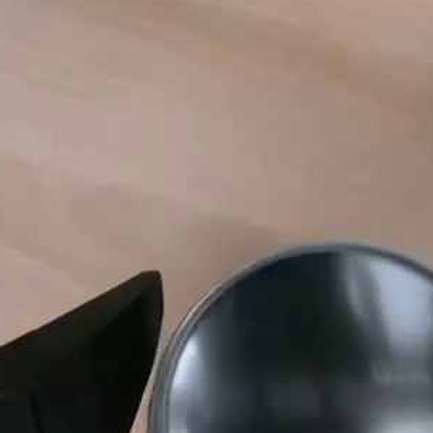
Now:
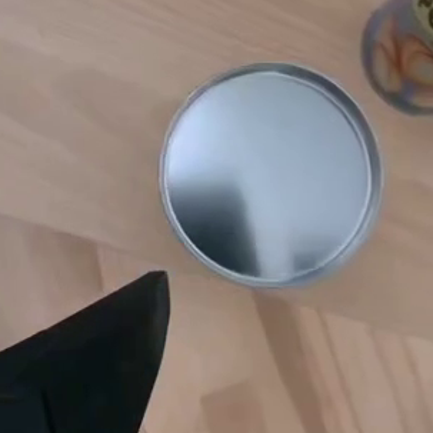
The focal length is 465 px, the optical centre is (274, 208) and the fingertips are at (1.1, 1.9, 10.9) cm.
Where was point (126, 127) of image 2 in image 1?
[150, 253]
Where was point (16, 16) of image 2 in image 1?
[28, 129]
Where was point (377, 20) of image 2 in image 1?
out of view
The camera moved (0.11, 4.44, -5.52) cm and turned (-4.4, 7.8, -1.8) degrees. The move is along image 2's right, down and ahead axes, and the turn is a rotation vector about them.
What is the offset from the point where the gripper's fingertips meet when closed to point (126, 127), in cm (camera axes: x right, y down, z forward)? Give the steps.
Match in image 1: (150, 253)
Lens distortion: small
Corrected for the turn = (150, 253) rotated by (4.4, -7.8, 1.8) degrees = (79, 213)
Parallax in y = 213 - 127 = 86 px
Pixels from centre = 213 - 208 = 5 px
Depth = (focal length * move down - pixels from centre * move ahead) / parallax = (465 * 4.44 - 5 * (-5.52)) / 86 = (2064.6 - (-27.6)) / 86 = 2092.2 / 86 = 24.3 cm
Right of the camera = (x - centre x) * depth / focal length = (126 - 274) * 24.3 / 465 = -7.7 cm
Down from the camera = (y - centre y) * depth / focal length = (127 - 208) * 24.3 / 465 = -4.2 cm
Offset = (right, down, depth) - fingertips = (-7.7, -4.2, 24.3) - (1.1, 1.9, 10.9) = (-8.8, -6.1, 13.4) cm
Would closing now pinch that exact spot? no
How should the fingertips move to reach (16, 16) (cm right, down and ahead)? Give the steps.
Match in image 1: (28, 129)
Lens distortion: small
Corrected for the turn = (28, 129) rotated by (4.4, -7.8, 1.8) degrees = (-62, 73)
Parallax in x = -62 - 16 = -78 px
Pixels from centre = -62 - 274 = -336 px
Depth = (focal length * move right - pixels from centre * move ahead) / parallax = (465 * 0.11 - (-336) * (-5.52)) / (-78) = (51.15 - 1854.72) / (-78) = -1803.57 / (-78) = 23.1 cm
Right of the camera ≈ -13.0 cm
Down from the camera ≈ -9.7 cm
Offset = (right, down, depth) - fingertips = (-13.0, -9.7, 23.1) - (1.1, 1.9, 10.9) = (-14.1, -11.6, 12.2) cm
Would closing now pinch that exact spot? no
